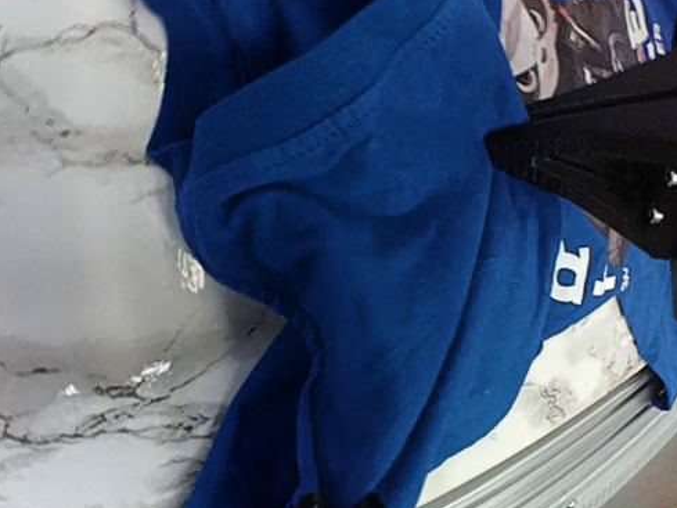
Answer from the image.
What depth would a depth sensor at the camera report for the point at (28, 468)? 11.9 cm
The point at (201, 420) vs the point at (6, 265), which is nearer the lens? The point at (6, 265)
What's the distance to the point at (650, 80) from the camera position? 11.6 cm
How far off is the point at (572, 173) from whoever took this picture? 14.6 cm
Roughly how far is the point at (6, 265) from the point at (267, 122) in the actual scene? 8.5 cm
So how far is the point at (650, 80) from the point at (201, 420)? 18.3 cm
